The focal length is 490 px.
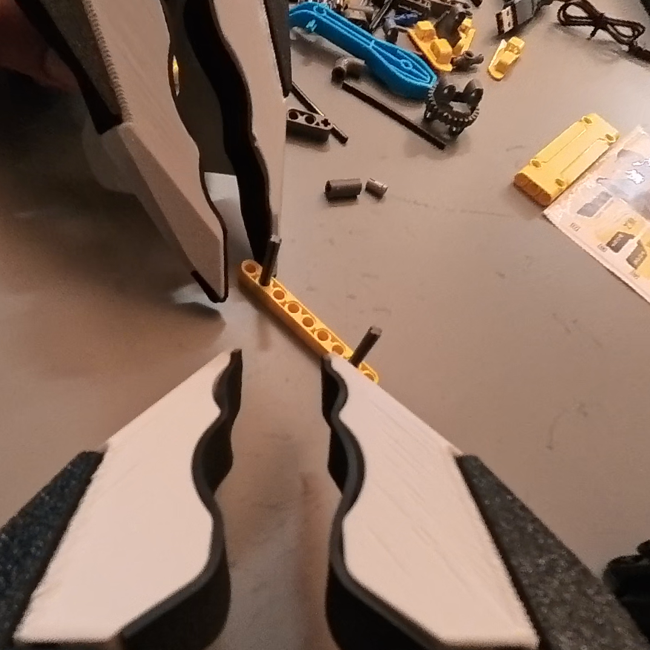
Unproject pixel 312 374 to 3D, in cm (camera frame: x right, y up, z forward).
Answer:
(-0.6, -2.2, 18.9)

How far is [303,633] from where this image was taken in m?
0.137

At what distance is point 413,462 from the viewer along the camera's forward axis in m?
0.091

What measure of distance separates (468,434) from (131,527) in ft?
0.494

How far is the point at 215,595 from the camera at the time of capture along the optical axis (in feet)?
0.213

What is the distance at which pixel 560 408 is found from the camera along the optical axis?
0.699ft

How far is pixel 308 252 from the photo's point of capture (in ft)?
0.732

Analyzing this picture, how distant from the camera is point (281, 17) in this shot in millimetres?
197

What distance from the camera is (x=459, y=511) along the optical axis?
0.080 metres

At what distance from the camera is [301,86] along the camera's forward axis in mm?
283

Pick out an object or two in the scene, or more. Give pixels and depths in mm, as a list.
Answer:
- beam (303, 319): 195 mm

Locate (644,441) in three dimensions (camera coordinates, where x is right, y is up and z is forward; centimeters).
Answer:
(13.6, -5.4, 21.5)
